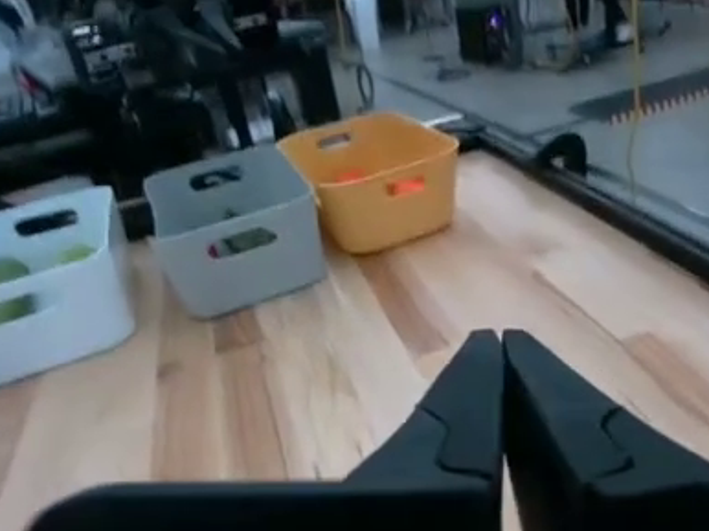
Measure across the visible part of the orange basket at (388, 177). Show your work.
Actual size ≈ 12.9 cm
Edge pixels: (319, 196), (455, 159)
Size in the image = √((455 − 319)² + (196 − 159)²) = 141 px
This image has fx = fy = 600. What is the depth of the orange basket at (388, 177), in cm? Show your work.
Distance from the camera = focal length × actual size / size in the image = 600 × 12.9 / 141 = 54.9 cm
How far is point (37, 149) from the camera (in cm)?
86.7
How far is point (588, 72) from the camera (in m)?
4.759
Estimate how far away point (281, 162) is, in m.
0.620
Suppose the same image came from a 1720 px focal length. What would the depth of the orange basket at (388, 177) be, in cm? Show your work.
Distance from the camera = focal length × actual size / size in the image = 1720 × 12.9 / 141 = 157.4 cm
